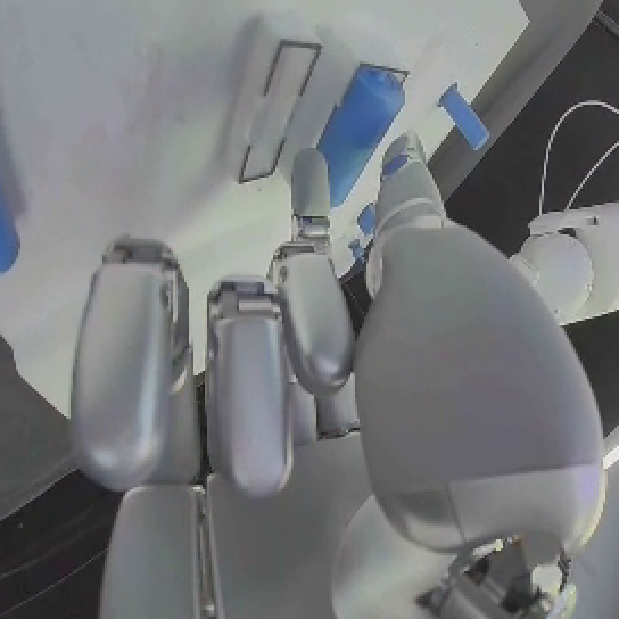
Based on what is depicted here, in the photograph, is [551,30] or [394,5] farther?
[551,30]

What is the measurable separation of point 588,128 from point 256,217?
72.2 centimetres

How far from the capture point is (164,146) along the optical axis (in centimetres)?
9.9

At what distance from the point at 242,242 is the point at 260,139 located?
81 millimetres

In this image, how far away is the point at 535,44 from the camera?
0.796ft

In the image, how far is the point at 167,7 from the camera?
6.2 centimetres

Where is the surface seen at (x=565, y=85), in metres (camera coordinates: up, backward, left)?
(0.378, -0.428, -0.543)

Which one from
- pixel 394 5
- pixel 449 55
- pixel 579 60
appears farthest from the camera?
pixel 579 60

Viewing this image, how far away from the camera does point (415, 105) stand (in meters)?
0.189

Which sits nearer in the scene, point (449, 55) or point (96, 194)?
point (96, 194)

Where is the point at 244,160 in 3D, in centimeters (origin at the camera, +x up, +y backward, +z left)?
(4.7, -11.8, 2.7)

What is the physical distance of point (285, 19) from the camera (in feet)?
0.283

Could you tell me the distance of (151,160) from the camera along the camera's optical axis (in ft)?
0.327

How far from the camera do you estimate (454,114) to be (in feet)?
0.627

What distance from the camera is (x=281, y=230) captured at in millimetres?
213

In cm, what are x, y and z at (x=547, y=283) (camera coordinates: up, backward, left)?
(1.5, -25.7, -24.6)

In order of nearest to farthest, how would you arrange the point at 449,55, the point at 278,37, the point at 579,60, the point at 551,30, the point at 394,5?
the point at 278,37
the point at 394,5
the point at 449,55
the point at 551,30
the point at 579,60

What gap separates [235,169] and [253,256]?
92mm

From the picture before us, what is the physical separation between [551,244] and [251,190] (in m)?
0.306

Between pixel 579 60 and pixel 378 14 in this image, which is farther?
pixel 579 60

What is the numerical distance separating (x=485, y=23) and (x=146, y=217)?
236mm

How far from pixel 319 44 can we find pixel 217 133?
0.048 metres

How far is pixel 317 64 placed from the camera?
99mm
